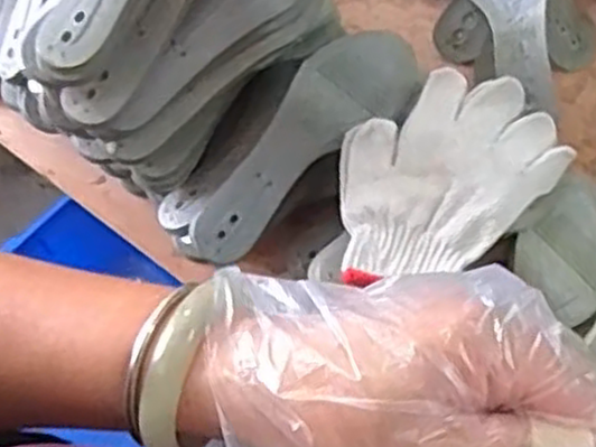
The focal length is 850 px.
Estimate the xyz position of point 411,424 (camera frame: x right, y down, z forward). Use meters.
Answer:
(0.034, 0.060, 0.254)

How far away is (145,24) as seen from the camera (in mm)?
620

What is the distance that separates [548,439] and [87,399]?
15.6 cm

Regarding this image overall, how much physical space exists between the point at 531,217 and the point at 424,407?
415mm

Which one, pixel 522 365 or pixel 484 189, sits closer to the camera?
pixel 522 365

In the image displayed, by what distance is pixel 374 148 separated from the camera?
2.161 feet

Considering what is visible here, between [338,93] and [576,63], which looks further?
[576,63]

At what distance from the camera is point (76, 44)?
58.2 cm

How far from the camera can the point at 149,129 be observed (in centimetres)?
66.1

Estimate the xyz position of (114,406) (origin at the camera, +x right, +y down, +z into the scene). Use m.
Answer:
(-0.064, 0.064, 0.297)

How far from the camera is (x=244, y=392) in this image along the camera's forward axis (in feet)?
0.892

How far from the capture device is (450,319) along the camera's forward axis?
267mm

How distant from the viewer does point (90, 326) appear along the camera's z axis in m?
0.300

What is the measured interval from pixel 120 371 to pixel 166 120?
0.394 m

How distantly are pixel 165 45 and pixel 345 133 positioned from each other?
6.11 inches

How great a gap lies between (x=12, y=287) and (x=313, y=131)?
39.3 cm

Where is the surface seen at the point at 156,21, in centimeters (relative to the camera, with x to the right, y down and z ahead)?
(-10.4, -14.9, 62.2)

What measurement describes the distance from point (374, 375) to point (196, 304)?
0.071m

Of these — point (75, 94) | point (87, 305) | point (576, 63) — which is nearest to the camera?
point (87, 305)

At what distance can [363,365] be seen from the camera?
0.860 feet

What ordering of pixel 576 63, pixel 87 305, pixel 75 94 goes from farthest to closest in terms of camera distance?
pixel 576 63, pixel 75 94, pixel 87 305

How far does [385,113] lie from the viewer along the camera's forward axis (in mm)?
687

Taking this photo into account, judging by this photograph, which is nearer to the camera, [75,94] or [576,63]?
[75,94]
